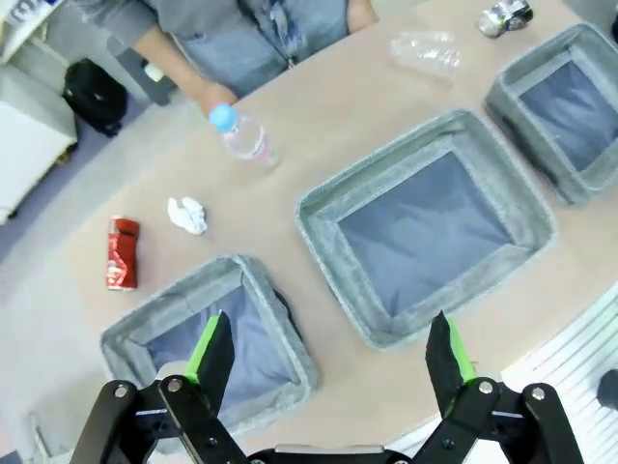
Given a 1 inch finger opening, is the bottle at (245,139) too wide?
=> Yep.
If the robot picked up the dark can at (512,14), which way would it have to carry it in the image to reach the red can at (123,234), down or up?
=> Down.
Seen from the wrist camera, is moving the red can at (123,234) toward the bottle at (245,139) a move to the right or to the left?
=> Right.
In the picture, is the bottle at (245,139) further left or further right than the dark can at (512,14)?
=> Left.
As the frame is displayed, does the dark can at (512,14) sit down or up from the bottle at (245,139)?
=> Up.
